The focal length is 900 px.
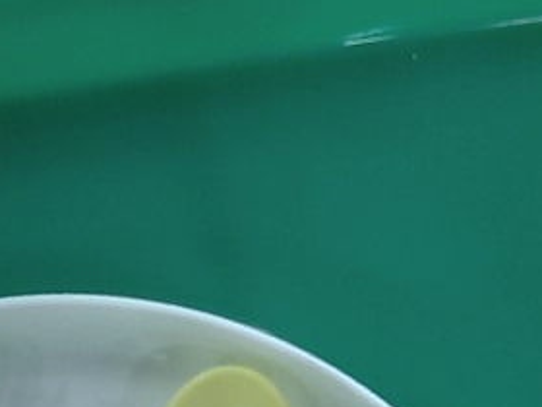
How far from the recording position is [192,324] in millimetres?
168

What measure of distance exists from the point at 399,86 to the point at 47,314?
8.3 centimetres

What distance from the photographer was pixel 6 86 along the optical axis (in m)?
0.18

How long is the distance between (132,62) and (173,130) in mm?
15

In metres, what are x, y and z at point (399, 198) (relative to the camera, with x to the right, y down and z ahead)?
(0.026, -0.001, 0.183)

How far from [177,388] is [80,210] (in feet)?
0.13

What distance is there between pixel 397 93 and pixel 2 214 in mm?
82

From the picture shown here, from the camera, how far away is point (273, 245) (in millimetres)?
180

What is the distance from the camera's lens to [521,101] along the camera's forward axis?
18.6cm

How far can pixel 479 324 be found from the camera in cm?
18.1

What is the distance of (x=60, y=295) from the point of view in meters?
0.16

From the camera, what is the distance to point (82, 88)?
18.0cm

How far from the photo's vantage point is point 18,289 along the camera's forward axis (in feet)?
0.58

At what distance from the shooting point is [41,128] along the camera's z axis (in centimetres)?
17.9

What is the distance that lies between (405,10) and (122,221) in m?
0.07

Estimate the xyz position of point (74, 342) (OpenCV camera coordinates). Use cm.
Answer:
(-3.7, 2.6, 16.8)

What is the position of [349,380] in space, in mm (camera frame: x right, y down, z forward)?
(15, 33, 169)
